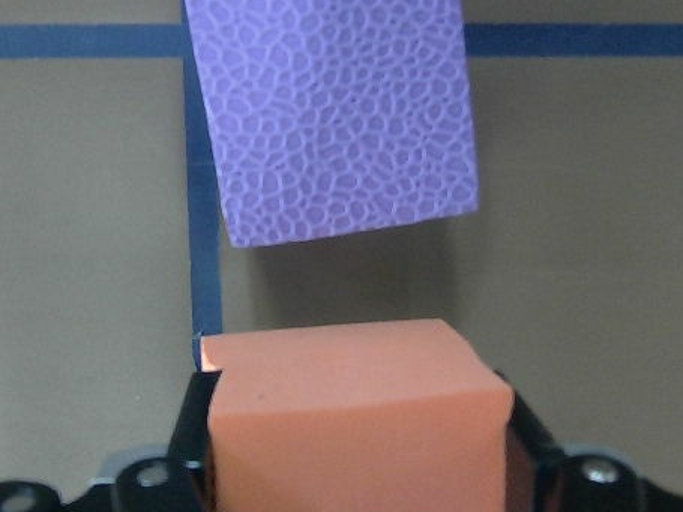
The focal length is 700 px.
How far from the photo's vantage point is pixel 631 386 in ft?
0.829

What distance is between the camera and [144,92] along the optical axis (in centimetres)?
21.3

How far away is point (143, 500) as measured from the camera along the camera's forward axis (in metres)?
0.102

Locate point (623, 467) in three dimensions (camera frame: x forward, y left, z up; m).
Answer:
(0.112, -0.043, -0.033)

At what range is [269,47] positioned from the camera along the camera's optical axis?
151mm

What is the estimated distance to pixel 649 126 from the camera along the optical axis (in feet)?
0.748

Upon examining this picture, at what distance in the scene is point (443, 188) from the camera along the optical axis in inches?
6.38

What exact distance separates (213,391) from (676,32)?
17.9 centimetres

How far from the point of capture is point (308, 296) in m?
0.235

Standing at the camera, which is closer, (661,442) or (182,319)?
(182,319)

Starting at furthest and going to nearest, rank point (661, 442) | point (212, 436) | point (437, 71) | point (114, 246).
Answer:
1. point (661, 442)
2. point (114, 246)
3. point (437, 71)
4. point (212, 436)

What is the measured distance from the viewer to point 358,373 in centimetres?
15.2

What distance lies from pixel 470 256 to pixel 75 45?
142mm

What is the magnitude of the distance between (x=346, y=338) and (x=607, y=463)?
7.5 centimetres

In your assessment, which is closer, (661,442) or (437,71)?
(437,71)

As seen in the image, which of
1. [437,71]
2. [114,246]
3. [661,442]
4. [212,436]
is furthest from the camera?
[661,442]

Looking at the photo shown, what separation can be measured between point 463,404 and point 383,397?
15mm

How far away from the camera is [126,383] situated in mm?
238

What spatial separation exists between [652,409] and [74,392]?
0.662ft

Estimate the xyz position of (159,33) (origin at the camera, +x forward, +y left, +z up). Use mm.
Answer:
(208, 55, 67)

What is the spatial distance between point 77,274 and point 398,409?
134 mm

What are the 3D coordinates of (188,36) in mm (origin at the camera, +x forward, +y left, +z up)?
(209, 47, 67)
